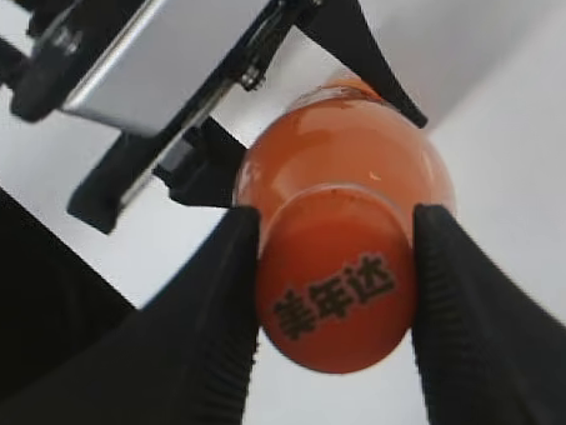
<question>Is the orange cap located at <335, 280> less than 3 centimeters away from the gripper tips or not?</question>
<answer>yes</answer>
